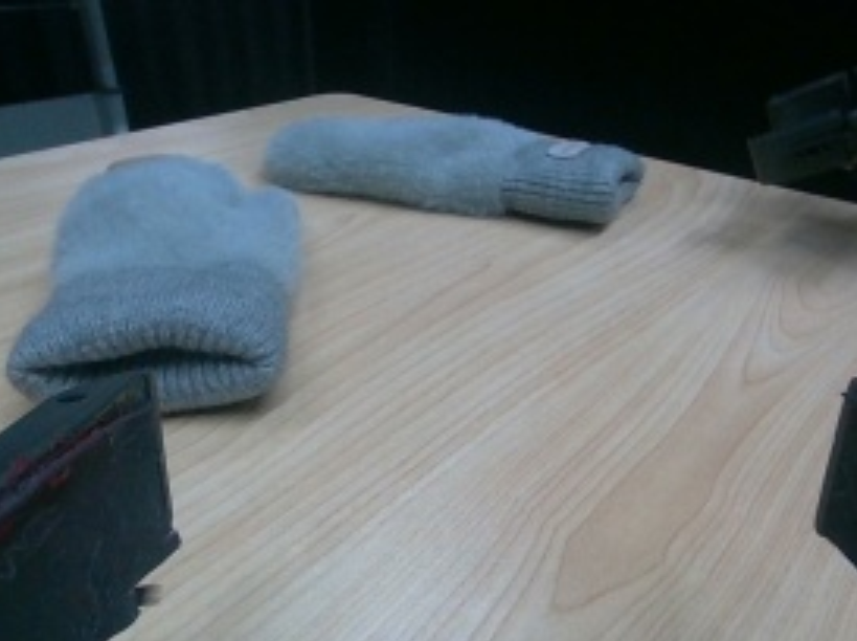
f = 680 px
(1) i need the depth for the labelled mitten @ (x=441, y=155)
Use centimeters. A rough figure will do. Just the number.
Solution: 38
